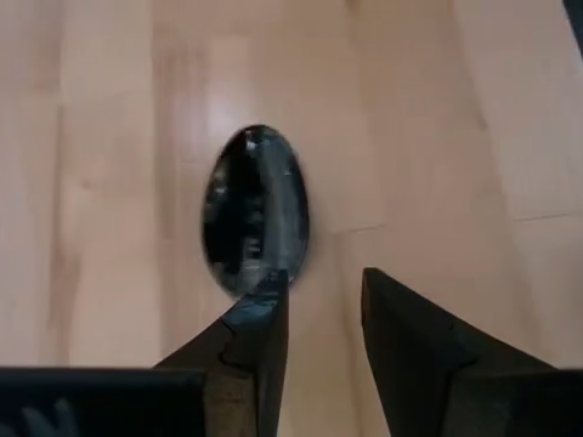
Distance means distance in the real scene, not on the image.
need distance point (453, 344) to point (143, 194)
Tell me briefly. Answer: About 135mm.
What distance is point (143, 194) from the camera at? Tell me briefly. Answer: Approximately 162mm.
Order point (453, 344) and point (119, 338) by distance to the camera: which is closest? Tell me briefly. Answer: Point (453, 344) is closer to the camera.
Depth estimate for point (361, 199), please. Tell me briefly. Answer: Maybe 153mm.
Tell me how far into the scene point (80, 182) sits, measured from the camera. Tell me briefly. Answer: It's about 167mm away.
